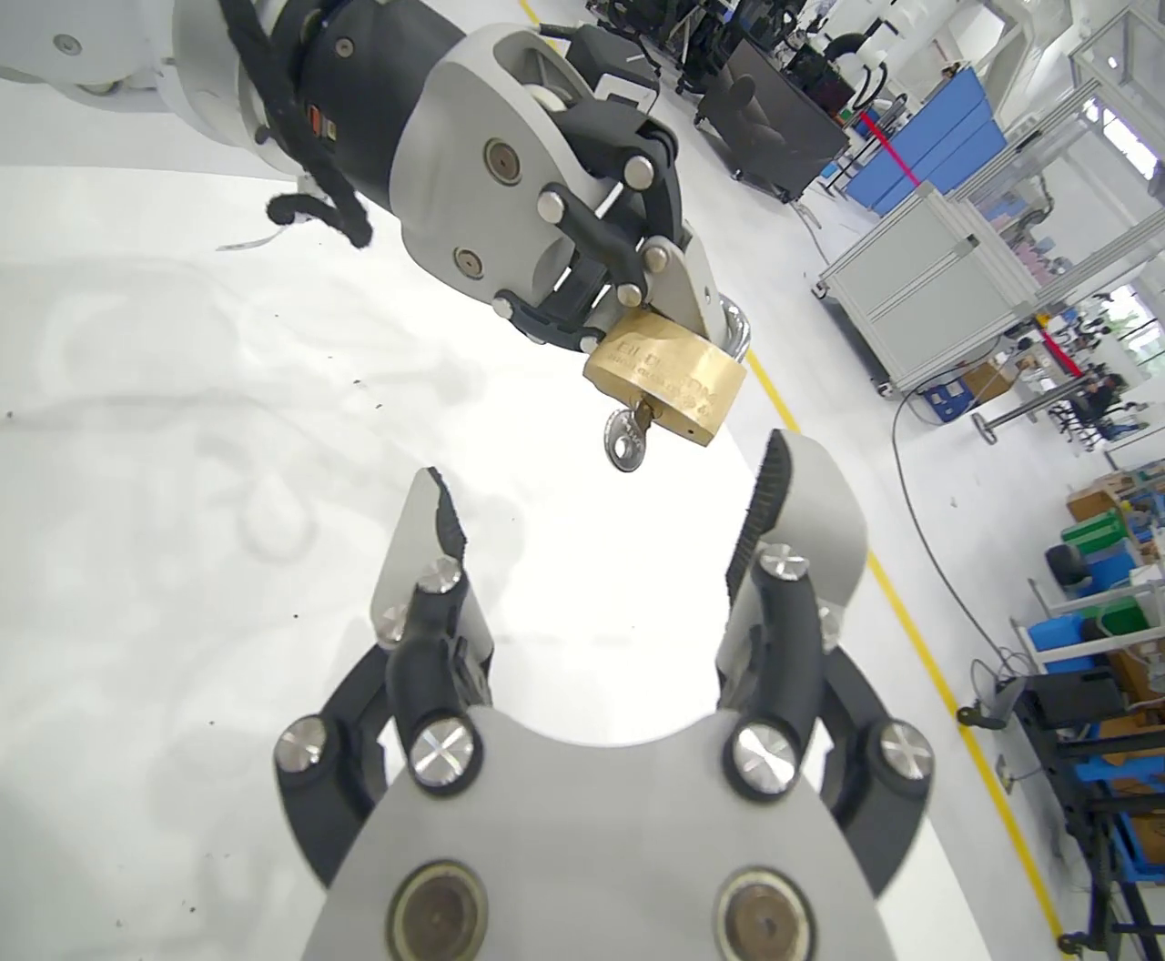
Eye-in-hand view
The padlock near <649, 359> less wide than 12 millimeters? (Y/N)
N
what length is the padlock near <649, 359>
4.9 centimeters
